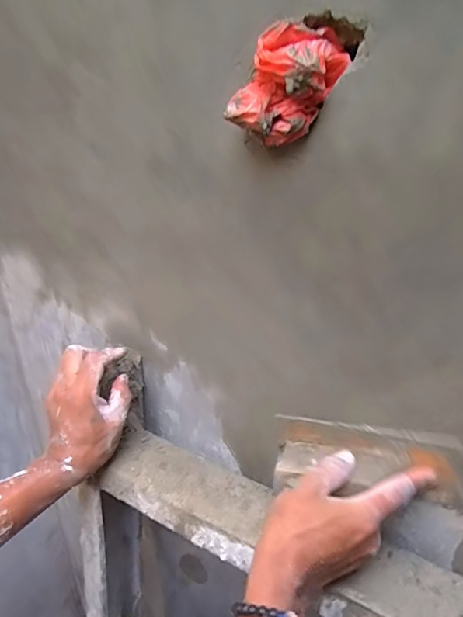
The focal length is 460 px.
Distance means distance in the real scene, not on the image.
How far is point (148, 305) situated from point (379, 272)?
0.267 metres

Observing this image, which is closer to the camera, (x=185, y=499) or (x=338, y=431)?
(x=338, y=431)

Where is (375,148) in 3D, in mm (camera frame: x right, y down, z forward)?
(95, -105, 301)

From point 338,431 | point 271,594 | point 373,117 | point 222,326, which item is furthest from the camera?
point 222,326

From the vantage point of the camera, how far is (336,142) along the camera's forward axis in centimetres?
31.0

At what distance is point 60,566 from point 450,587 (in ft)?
2.776

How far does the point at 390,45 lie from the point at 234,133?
12.1 cm

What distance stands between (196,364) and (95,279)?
15.6 cm

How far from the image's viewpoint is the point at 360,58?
0.284 meters

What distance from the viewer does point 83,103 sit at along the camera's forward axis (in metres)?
0.402

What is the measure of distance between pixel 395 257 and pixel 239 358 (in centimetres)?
18.9

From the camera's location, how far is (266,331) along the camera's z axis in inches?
16.51

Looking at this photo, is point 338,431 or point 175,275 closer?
point 338,431

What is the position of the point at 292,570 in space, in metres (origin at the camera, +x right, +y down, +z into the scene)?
(0.044, 0.189, 0.329)

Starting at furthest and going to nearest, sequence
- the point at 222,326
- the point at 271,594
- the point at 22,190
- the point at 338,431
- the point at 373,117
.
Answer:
the point at 22,190, the point at 222,326, the point at 338,431, the point at 271,594, the point at 373,117

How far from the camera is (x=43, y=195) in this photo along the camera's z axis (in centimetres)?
50.3

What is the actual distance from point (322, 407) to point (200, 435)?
18.5 centimetres

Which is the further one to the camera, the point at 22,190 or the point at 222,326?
the point at 22,190

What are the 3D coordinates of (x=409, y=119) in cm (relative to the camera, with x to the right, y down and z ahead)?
(11.0, -11.8, 28.4)

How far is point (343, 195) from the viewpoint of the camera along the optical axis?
0.325m

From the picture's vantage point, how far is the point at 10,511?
0.396m

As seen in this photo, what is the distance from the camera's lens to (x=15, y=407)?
72.5cm

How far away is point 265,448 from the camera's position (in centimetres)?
47.8
